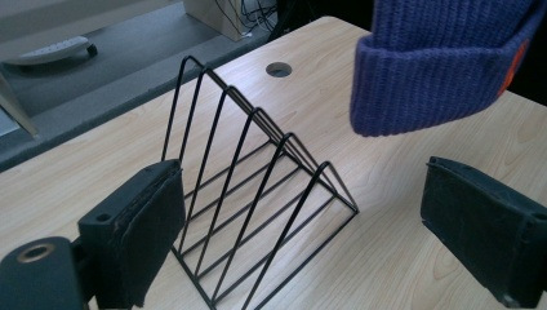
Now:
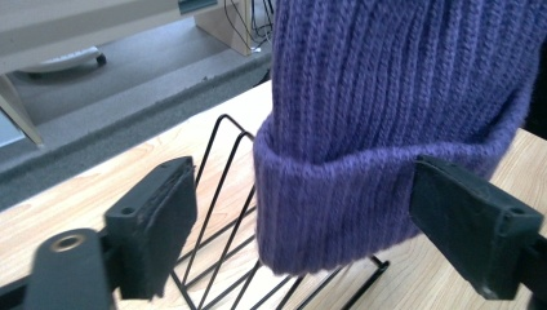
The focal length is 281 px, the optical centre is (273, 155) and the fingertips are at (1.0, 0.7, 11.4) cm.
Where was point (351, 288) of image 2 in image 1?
[326, 229]
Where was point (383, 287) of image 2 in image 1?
[356, 229]
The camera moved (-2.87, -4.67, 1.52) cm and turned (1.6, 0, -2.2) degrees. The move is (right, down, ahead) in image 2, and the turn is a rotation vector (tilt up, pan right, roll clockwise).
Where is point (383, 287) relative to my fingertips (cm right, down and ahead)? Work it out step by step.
Match in image 1: (356, 229)
Lens distortion: small
With the camera's turn undone = (356, 229) rotated by (-1.6, 0, 2.2) degrees = (354, 241)
Disparity in y = 241 - 287 = -46 px
Pixels from centre = 241 - 155 = 86 px
Depth = (focal length * move down - pixels from centre * move ahead) / disparity = (281 * (-4.67) - 86 * 1.52) / (-46) = (-1312.27 - 130.72) / (-46) = -1442.99 / (-46) = 31.4 cm
Right of the camera ≈ 12.4 cm
Down from the camera ≈ 14.9 cm
From the fingertips = (right, down, depth) - fingertips = (12.4, 14.9, 31.4) - (1.0, 0.7, 11.4) = (11.4, 14.2, 20.0) cm
Between the fingers? no
